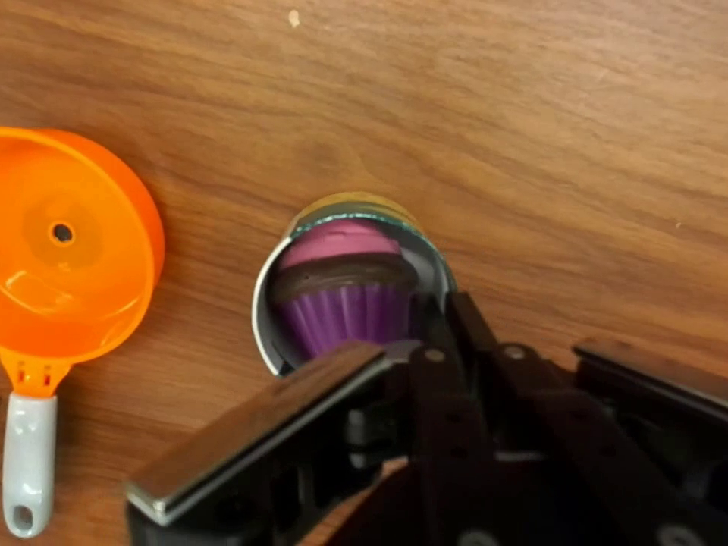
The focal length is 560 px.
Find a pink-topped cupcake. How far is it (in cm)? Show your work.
Position in the image: (345, 279)
Edge pixels: (271, 299), (415, 271)
Apparent size = √((415 − 271)² + (299 − 271)²) = 147 px
Actual size ≈ 4.7 cm
Depth = focal length × actual size ÷ apparent size = 560 × 4.7 ÷ 147 = 17.9 cm
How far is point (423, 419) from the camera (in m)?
0.097
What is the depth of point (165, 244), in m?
0.231
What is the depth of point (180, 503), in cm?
8.4
